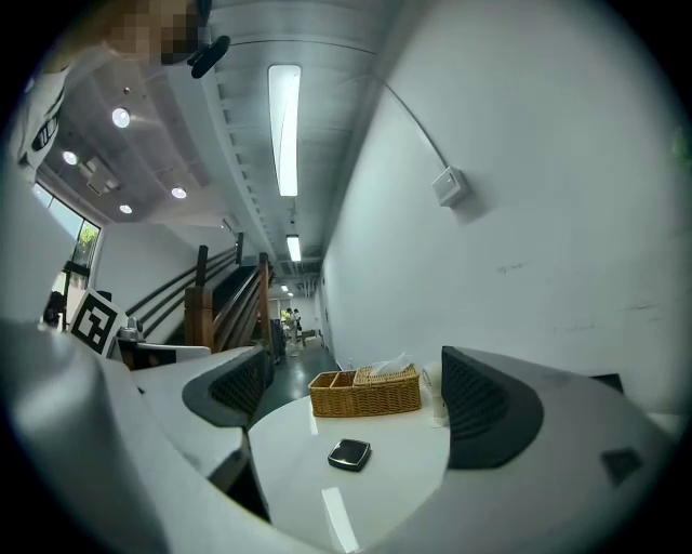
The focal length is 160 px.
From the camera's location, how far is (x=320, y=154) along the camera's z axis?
1.559 meters

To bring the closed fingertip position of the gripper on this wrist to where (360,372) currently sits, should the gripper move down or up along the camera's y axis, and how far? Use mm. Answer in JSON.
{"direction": "down", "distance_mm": 268}

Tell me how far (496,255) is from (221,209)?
15.342ft

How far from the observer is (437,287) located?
53.7cm

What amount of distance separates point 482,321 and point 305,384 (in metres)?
2.957

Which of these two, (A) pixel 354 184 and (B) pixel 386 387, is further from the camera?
(A) pixel 354 184

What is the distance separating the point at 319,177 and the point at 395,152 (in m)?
1.487

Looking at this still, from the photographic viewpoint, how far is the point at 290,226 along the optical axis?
3.021 m

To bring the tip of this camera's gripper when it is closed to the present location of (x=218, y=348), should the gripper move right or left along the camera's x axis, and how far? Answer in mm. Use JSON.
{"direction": "left", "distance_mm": 1200}

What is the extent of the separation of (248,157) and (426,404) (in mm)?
2304

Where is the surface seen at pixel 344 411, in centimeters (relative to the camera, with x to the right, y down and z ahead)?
(-0.9, 39.6, 37.6)

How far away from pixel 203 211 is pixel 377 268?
442.7 cm

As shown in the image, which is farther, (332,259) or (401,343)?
(332,259)

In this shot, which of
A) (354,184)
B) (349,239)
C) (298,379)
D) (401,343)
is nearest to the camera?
(401,343)

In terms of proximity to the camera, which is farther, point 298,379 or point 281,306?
point 281,306

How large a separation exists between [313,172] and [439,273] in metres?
1.930

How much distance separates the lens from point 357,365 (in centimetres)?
162.9

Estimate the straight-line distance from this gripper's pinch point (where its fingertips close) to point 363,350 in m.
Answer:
1.471

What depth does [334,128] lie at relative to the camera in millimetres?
1269

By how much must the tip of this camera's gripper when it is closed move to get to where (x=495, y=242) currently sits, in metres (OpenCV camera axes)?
(0.373, -0.122, 0.213)

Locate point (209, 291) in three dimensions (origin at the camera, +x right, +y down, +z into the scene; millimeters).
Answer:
(-1098, 164, 1063)

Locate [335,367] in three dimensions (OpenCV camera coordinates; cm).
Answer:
(-25.5, 206.0, 318.6)

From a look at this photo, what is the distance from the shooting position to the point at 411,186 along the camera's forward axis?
0.627 metres

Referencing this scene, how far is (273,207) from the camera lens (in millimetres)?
2344

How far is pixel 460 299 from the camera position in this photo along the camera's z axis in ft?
1.447

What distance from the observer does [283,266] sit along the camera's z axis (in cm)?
430.4

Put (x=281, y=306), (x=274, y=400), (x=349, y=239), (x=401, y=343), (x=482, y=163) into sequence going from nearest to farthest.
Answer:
(x=482, y=163)
(x=401, y=343)
(x=349, y=239)
(x=274, y=400)
(x=281, y=306)
